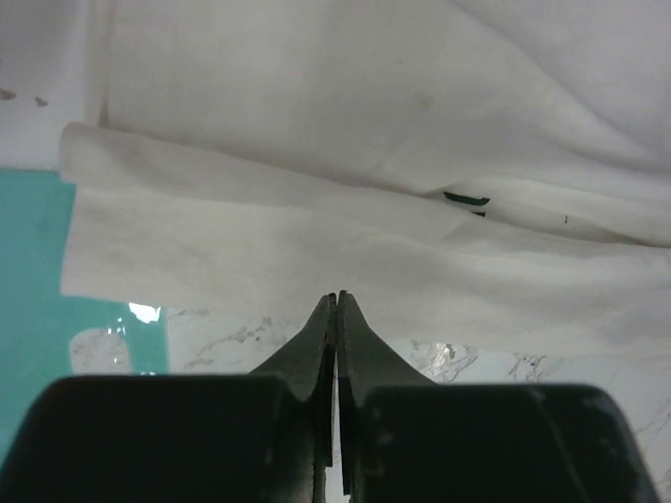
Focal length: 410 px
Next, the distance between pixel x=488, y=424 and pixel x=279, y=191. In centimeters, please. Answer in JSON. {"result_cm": 19.4}
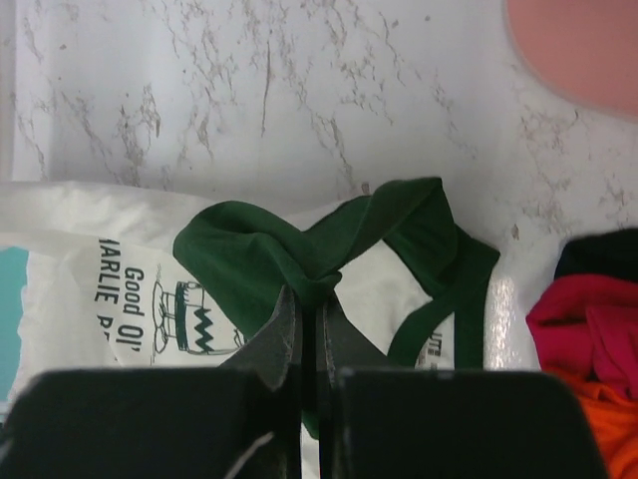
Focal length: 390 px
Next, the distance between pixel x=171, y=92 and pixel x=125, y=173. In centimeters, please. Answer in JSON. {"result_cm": 11.2}
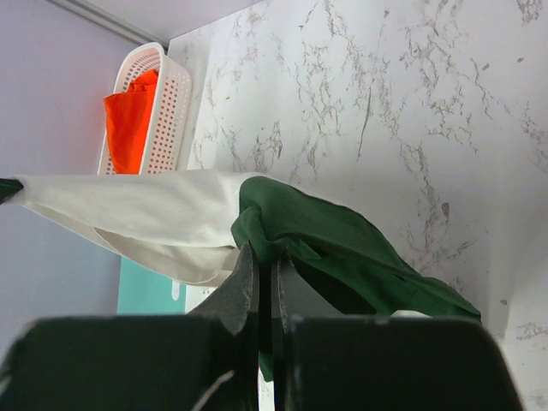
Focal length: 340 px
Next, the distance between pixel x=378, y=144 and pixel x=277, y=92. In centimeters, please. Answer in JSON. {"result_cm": 20.5}
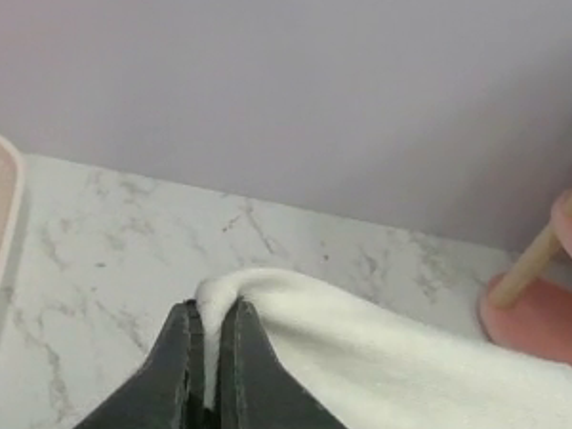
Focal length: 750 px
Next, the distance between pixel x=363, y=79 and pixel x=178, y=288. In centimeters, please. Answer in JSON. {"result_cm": 33.8}
